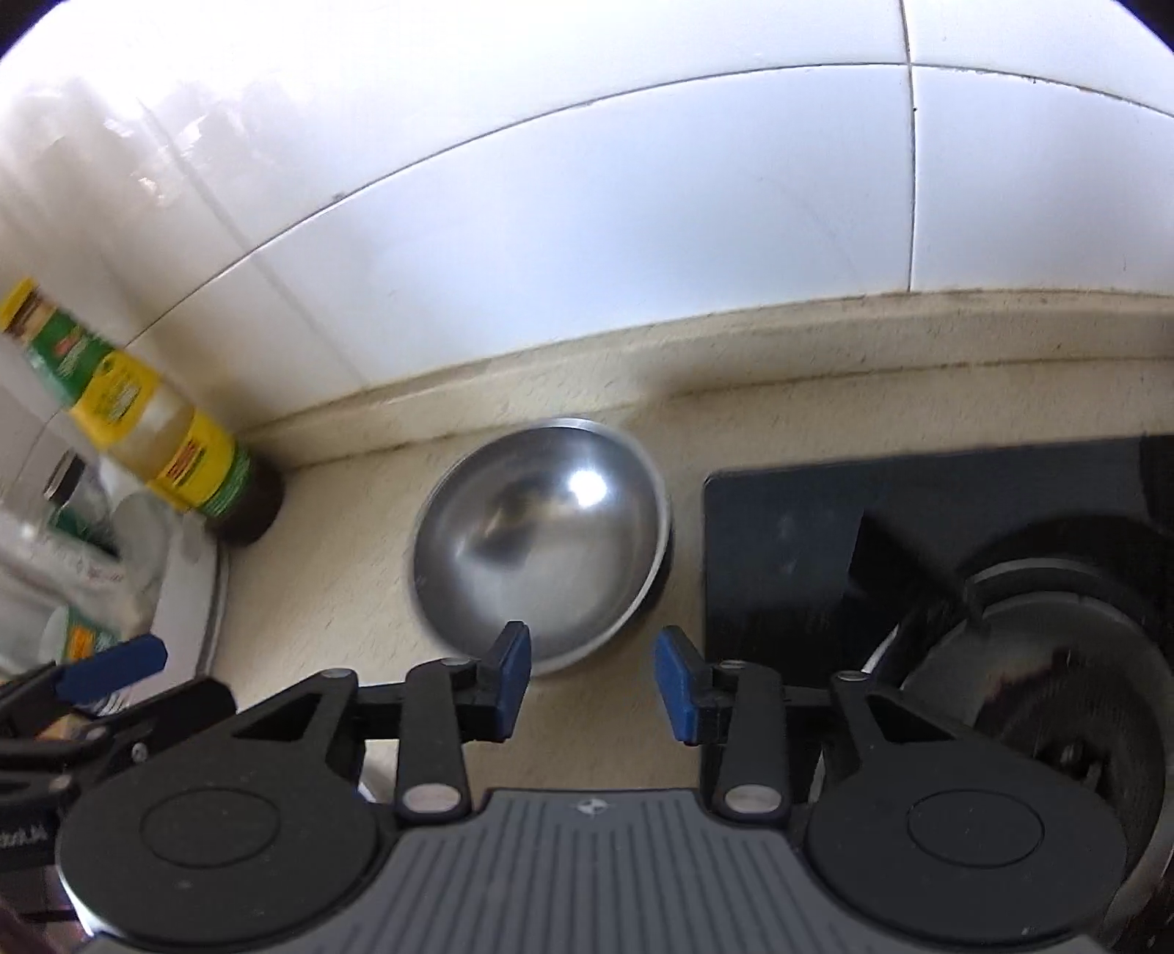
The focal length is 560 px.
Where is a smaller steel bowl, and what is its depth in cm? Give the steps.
Location: (548, 528)
Edge pixels: (425, 623), (656, 469)
Span in the image = sqrt((656 - 425)^2 + (623 - 469)^2) = 278 px
Physical span ≈ 11.5 cm
Depth = focal length * physical span / span in the image = 560 * 11.5 / 278 = 23.2 cm
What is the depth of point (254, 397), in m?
0.343
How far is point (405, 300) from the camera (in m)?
0.271
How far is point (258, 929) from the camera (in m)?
0.032
